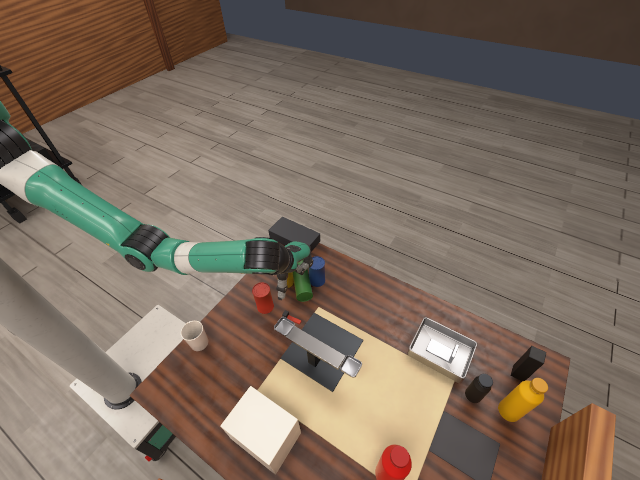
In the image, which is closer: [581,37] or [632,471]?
[632,471]

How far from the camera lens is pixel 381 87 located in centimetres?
418.0

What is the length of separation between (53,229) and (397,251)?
2.609 meters

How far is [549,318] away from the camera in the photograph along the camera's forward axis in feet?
6.720

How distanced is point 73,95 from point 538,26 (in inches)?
233.70

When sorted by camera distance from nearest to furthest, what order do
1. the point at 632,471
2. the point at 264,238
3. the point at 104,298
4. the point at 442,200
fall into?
the point at 264,238
the point at 632,471
the point at 104,298
the point at 442,200

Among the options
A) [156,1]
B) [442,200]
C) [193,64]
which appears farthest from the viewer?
[193,64]

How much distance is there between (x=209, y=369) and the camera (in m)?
1.119

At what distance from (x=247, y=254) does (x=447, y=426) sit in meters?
0.760

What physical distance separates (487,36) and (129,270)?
221.70 inches

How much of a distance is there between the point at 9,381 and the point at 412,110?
12.956 feet

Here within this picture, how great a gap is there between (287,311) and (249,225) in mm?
1546

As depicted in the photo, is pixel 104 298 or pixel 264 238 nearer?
pixel 264 238

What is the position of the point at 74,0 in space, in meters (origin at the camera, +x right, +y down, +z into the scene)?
(-2.544, -2.482, 3.593)

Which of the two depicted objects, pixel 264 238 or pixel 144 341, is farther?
pixel 144 341

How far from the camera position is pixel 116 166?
10.538ft

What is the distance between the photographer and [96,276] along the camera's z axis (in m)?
2.348

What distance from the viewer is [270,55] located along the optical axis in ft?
16.306

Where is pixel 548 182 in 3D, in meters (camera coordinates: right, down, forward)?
(1.907, -0.480, 2.894)

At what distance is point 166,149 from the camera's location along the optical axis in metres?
3.384

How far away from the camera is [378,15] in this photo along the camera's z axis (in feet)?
18.765

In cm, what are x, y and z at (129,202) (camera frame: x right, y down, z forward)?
(-157.1, -30.9, 286.0)

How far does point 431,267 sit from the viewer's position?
2326 mm
